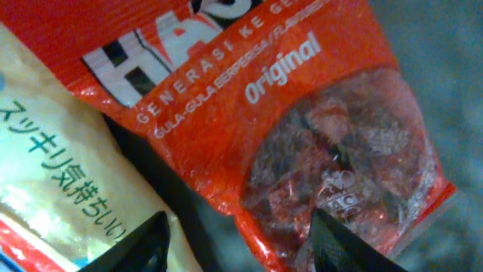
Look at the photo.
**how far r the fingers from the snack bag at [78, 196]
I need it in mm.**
The gap is 55 millimeters.

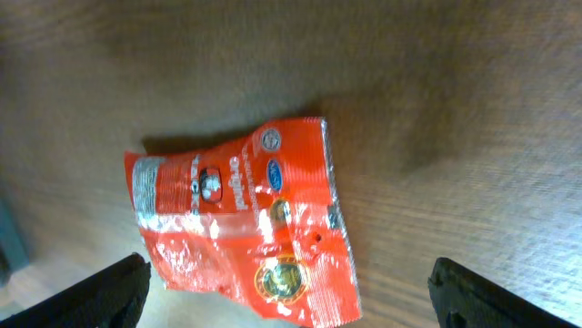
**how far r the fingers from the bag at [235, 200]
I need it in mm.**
The gap is 59 millimeters.

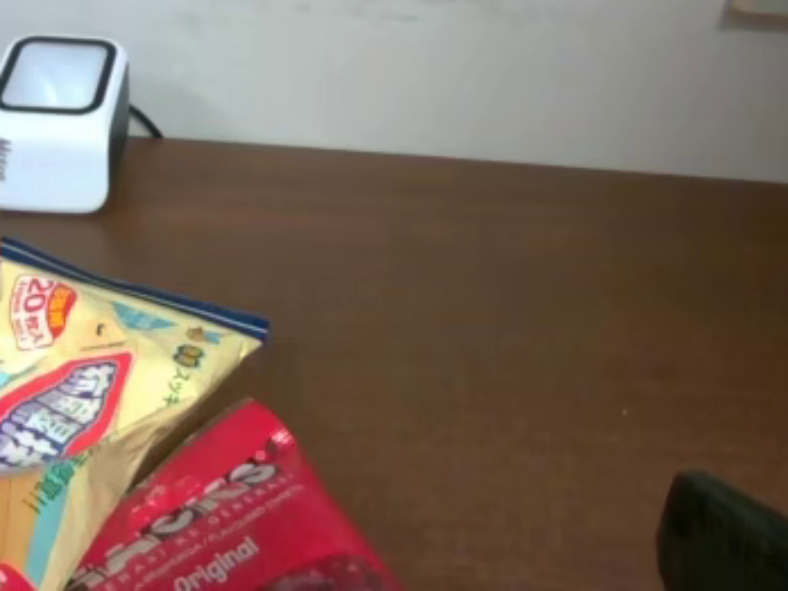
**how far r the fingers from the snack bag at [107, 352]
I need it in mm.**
The gap is 232 millimeters.

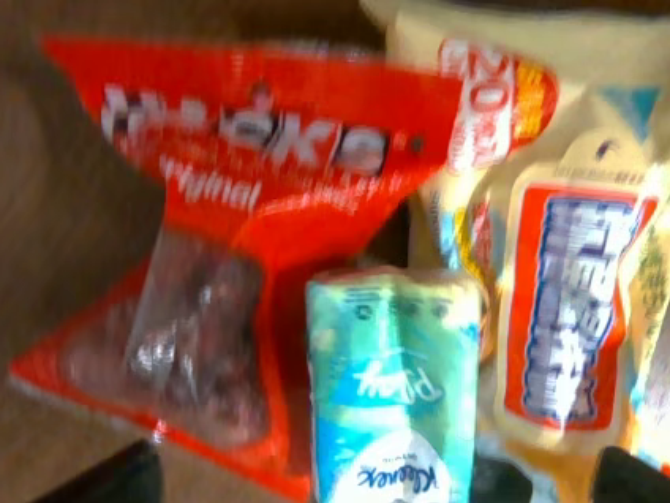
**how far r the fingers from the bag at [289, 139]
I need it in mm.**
The gap is 97 millimeters.

